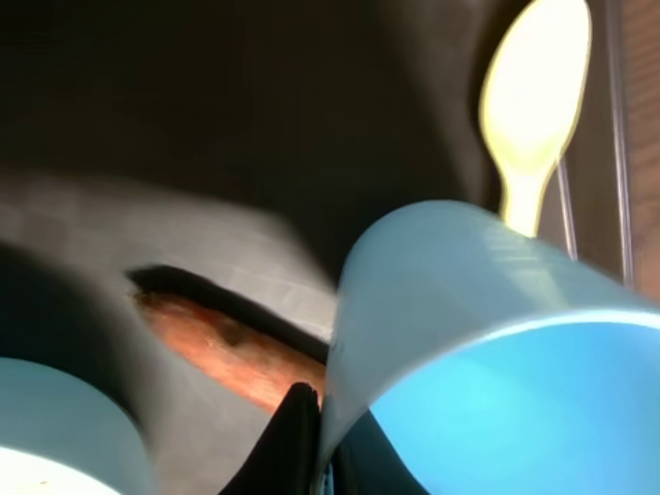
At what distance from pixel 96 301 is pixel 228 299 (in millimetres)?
40

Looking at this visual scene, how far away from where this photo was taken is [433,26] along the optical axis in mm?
132

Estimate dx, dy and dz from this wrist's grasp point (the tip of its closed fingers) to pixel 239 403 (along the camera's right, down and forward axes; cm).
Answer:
(-3.0, 2.4, 6.8)

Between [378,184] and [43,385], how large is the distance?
0.12 meters

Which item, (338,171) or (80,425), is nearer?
(80,425)

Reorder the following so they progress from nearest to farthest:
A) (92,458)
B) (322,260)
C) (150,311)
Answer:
(92,458), (150,311), (322,260)

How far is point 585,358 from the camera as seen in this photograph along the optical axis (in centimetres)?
11.8

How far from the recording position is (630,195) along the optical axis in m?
0.18

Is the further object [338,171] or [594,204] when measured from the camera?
[594,204]

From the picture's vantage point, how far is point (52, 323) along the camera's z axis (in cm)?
13.4

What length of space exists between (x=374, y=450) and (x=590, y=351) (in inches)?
3.19

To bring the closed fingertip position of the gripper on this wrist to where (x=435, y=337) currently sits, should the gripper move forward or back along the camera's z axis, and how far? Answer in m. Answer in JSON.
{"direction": "back", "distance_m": 0.021}

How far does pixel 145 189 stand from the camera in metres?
0.13

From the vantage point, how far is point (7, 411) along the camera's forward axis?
105 mm

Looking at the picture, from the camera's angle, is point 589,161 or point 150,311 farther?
point 589,161

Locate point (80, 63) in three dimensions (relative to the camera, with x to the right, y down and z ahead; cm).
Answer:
(-6.4, -4.7, 11.2)

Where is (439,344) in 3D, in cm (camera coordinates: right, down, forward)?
(1.7, 1.5, 7.2)

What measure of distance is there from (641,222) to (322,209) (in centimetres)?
13.7

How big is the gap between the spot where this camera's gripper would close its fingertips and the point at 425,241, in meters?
0.05

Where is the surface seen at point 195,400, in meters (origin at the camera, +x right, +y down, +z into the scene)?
(-0.048, 0.055, 0.158)

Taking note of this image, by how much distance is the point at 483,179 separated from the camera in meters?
0.16

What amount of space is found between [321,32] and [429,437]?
11.8 centimetres

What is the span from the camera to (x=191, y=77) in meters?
0.12

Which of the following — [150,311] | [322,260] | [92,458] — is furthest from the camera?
[322,260]

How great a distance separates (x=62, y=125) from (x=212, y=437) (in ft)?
0.39

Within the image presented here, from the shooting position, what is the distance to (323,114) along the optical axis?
0.13m

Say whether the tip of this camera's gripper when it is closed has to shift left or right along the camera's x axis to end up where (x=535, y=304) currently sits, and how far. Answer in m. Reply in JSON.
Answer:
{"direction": "right", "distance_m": 0.037}
